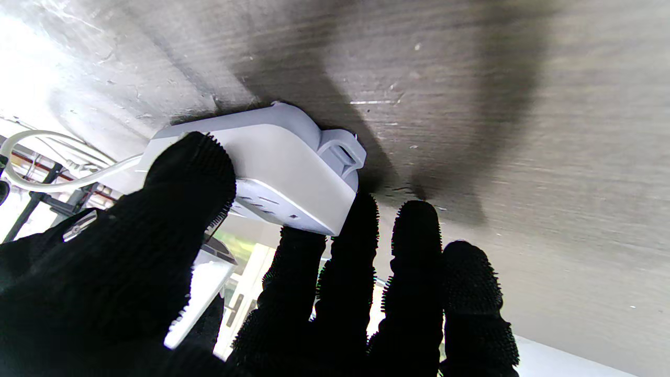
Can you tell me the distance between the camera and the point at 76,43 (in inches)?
4.28

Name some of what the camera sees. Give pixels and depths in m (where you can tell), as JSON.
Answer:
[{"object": "white cord", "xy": [57, 187]}, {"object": "dark wood-grain table", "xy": [497, 105], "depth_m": 0.060}, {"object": "white power strip", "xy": [272, 162], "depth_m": 0.086}]

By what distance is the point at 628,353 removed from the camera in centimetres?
22.2

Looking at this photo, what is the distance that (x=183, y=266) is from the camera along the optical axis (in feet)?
0.206

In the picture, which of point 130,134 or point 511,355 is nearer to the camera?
point 511,355

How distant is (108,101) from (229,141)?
119 millimetres

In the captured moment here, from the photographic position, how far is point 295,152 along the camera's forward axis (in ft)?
0.293

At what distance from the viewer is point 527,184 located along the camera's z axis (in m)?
0.080

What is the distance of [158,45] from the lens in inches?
3.50

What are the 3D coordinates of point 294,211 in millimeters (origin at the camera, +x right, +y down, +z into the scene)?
(-11, 4, 100)

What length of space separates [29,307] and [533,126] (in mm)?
101

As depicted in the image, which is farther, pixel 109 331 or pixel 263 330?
pixel 263 330

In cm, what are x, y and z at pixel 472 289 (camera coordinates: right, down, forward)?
(5.0, 3.1, 9.8)

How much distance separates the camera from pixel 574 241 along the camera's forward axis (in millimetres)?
99

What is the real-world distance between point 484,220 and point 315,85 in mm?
83

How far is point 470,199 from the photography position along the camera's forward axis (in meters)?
0.101

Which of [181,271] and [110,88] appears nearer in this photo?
[181,271]

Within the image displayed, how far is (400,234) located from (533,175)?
0.171ft
